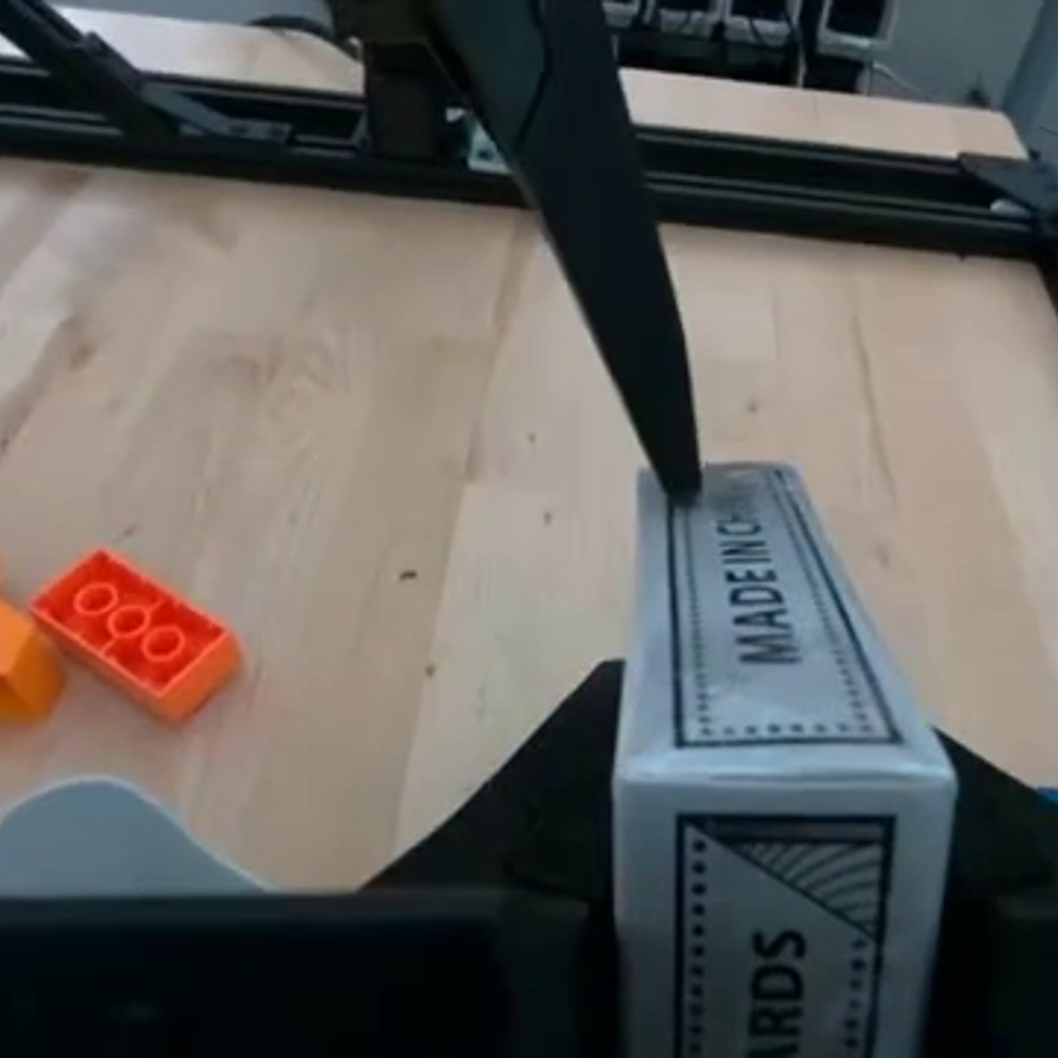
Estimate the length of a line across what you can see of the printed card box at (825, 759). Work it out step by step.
True size: about 1.9 cm
Edges: (615, 759), (947, 759)
Size in the image = 947 - 615 = 332 px
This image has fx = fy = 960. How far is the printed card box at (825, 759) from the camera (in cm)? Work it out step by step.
Depth = focal length * true size / size in the image = 960 * 1.9 / 332 = 5.5 cm
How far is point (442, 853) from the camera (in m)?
0.063
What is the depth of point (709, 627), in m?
0.071
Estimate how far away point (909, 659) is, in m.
0.364
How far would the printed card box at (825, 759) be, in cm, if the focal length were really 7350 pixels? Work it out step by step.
Depth = focal length * true size / size in the image = 7350 * 1.9 / 332 = 42.1 cm
